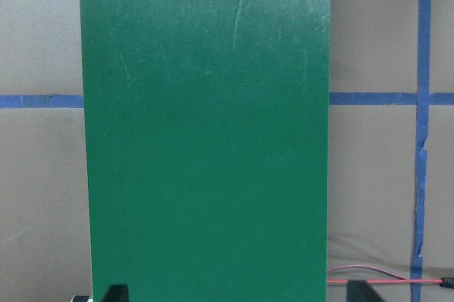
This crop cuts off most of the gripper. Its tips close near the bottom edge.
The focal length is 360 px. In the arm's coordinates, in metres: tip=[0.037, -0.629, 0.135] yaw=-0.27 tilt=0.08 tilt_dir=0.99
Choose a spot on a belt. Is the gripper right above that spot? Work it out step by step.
Belt: pixel (207, 169)
Going straight down, the gripper lands at: (225, 249)
Gap right in the image ≈ -0.010 m
Gap up in the image ≈ 0.051 m
Image right, in the arm's axes = (cos(yaw), sin(yaw)) = (cos(-0.27), sin(-0.27)) = (0.964, -0.267)
Image up, in the arm's axes = (-sin(yaw), cos(yaw)) = (0.267, 0.964)
Move = gap right * image right + gap up * image up = -0.010 * (0.964, -0.267) + 0.051 * (0.267, 0.964) = (0.004, 0.052) m
Goal = tip + move = (0.037, -0.629) + (0.004, 0.052) = (0.041, -0.577) m
Distance to move = sqrt(0.004^2 + 0.052^2) = 0.052 m
Lined up (within 0.02 m)? 0.052 >= 0.02, so no
